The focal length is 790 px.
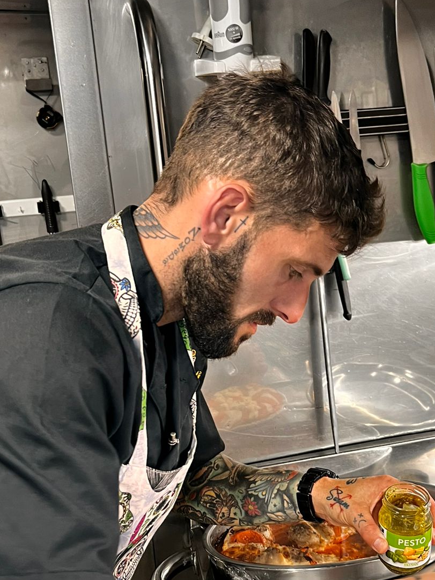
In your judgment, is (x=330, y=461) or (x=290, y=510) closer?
(x=290, y=510)

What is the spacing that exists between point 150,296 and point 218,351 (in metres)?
0.13

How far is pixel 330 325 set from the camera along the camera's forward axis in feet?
5.66

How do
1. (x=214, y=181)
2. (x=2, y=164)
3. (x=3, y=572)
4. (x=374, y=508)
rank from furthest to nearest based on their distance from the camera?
(x=2, y=164) > (x=374, y=508) > (x=214, y=181) > (x=3, y=572)

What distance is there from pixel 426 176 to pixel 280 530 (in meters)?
0.81

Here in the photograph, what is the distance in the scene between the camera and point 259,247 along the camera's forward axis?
0.91 m

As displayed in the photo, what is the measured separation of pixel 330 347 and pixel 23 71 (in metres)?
1.08

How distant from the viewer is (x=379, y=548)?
3.80 feet

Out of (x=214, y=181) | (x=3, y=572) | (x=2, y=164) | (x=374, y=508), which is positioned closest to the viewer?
(x=3, y=572)

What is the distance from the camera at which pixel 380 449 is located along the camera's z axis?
1.71 meters

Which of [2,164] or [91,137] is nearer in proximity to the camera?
[91,137]

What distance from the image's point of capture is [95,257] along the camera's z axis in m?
0.91

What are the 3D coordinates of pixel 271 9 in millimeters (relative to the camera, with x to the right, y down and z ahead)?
(110, -558, 1628)

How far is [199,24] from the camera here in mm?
1594

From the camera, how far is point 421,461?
171 cm

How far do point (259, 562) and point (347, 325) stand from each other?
0.62 metres

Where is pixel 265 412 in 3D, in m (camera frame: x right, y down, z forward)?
(0.11, 0.27, 1.73)

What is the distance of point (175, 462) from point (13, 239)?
1290 mm

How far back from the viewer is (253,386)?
1713mm

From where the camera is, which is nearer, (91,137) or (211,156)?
(211,156)

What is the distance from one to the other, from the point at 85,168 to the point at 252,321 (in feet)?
2.33

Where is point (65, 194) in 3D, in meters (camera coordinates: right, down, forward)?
(-0.40, -0.25, 2.17)

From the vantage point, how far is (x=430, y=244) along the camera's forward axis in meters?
1.75
